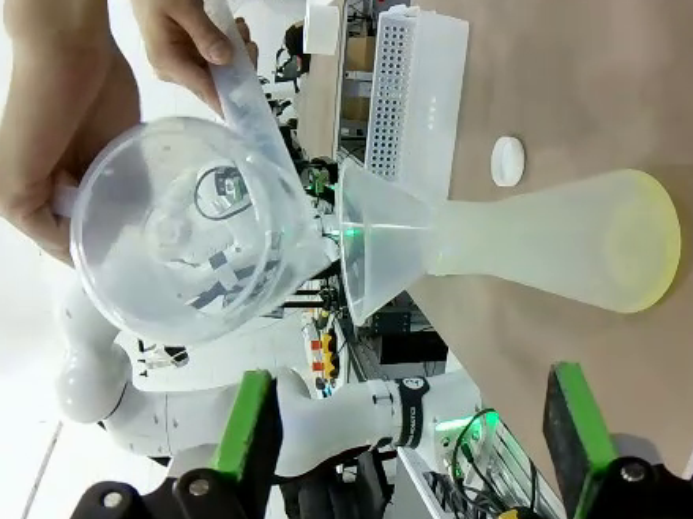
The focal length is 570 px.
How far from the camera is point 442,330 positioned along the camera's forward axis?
78.7 cm

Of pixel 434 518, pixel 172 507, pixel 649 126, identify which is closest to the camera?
pixel 172 507

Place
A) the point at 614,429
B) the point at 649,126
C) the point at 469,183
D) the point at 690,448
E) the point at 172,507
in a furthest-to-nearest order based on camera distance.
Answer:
the point at 469,183 > the point at 614,429 > the point at 649,126 > the point at 690,448 > the point at 172,507

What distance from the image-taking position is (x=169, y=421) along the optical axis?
0.84m

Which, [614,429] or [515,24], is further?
[515,24]

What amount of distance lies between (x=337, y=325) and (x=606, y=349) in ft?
6.04

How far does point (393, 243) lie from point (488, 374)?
375 millimetres

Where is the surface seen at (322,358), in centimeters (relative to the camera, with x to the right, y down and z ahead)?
(-9.5, 38.7, 220.5)

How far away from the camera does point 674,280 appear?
0.35 m

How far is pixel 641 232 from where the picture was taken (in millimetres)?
334

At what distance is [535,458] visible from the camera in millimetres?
529

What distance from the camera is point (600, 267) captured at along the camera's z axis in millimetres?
338

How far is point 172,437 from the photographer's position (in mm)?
837

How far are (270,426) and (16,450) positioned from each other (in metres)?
4.02

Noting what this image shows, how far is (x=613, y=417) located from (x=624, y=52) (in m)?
0.29

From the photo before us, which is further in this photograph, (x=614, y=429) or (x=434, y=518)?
(x=434, y=518)

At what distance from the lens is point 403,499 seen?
1231mm

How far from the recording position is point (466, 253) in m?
0.33

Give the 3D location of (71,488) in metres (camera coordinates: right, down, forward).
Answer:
(-1.716, 1.415, 3.070)

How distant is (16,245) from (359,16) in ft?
11.12

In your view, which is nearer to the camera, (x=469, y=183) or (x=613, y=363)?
(x=613, y=363)

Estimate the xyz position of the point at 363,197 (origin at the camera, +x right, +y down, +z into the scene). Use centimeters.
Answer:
(1.0, -3.6, 33.6)

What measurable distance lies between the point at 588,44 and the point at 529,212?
21.2 cm
